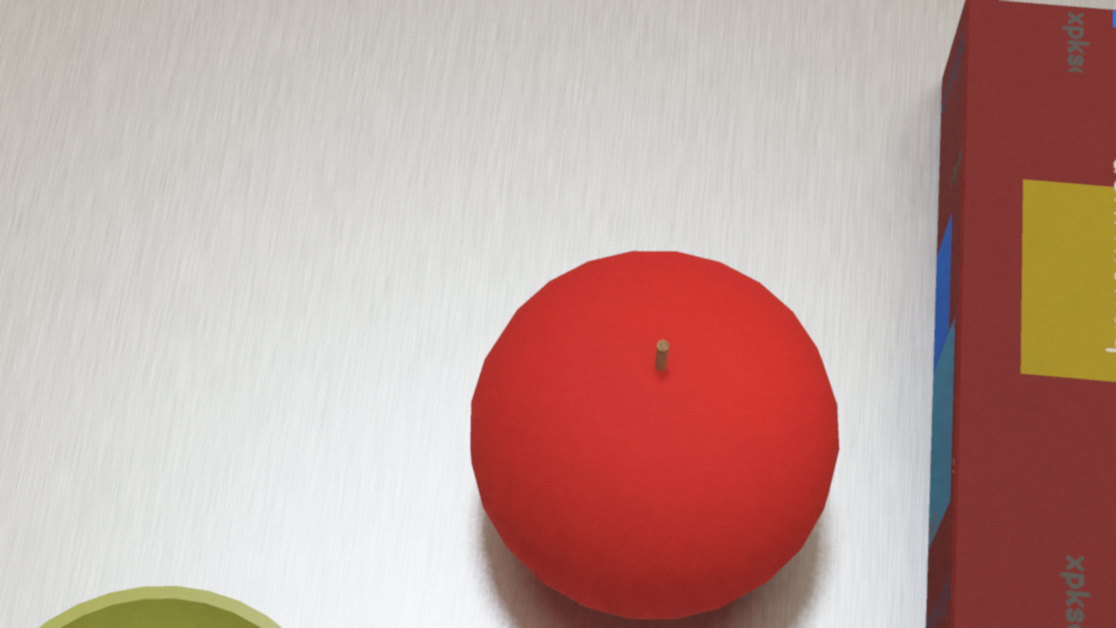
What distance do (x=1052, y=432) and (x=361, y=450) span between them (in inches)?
6.44

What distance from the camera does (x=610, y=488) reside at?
48.7cm

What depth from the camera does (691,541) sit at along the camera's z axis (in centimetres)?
49.0

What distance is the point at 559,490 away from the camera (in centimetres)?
49.2

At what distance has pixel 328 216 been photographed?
59.1cm

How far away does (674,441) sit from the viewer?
485mm

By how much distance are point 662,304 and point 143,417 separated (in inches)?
5.66

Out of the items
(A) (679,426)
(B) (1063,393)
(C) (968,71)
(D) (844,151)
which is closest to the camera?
(A) (679,426)

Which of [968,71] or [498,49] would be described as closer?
[968,71]

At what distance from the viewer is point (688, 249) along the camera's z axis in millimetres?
587

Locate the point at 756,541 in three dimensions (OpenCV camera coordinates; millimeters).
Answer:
(42, 48, 496)

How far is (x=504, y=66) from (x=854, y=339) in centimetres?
11.7

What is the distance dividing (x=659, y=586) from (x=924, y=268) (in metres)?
0.132

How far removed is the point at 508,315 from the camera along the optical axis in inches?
22.81

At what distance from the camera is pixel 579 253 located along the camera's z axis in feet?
1.925

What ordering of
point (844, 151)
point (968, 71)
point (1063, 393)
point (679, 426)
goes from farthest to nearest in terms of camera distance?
point (844, 151) → point (968, 71) → point (1063, 393) → point (679, 426)

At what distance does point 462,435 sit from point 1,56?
162 millimetres

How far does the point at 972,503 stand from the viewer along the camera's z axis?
0.516m

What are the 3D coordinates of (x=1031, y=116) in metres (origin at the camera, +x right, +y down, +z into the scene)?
(0.113, -0.047, 0.557)

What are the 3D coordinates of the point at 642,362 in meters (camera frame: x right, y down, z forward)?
(0.018, 0.010, 0.491)

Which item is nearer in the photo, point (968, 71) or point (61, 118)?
point (968, 71)

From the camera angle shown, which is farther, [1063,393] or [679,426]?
[1063,393]

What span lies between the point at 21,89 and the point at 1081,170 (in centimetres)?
27.0
